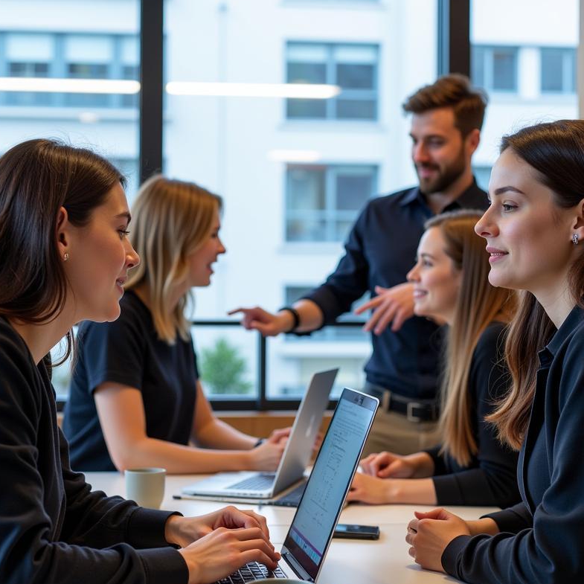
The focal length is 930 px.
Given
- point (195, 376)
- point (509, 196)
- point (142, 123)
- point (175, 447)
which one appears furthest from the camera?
point (142, 123)

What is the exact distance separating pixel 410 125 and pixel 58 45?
1465 millimetres

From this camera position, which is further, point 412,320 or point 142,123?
point 142,123

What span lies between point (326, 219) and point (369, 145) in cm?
36

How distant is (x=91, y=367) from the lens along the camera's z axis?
2.34 m

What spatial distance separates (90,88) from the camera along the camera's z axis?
3757 millimetres

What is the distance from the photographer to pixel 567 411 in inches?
52.9

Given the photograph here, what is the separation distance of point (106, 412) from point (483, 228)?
3.68 ft

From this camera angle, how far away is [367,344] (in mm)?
3857

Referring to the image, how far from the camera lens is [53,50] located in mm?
3741

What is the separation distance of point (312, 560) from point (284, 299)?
2.48 m

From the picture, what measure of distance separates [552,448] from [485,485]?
0.62m

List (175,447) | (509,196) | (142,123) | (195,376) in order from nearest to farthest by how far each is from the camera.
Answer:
(509,196) → (175,447) → (195,376) → (142,123)

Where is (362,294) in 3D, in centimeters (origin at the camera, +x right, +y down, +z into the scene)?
(26, 1, 345)

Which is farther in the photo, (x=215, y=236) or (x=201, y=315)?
(x=201, y=315)

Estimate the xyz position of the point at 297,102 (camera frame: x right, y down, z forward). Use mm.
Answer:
(21, -782, 3818)

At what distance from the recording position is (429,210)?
10.6 feet

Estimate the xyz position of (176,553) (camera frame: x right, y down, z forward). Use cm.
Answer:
(-17, 39, 138)

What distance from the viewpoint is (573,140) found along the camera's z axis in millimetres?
1517

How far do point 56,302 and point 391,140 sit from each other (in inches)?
103

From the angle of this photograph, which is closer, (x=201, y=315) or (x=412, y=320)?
(x=412, y=320)

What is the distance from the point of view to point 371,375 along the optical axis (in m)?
3.14

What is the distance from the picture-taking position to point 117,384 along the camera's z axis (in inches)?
91.1
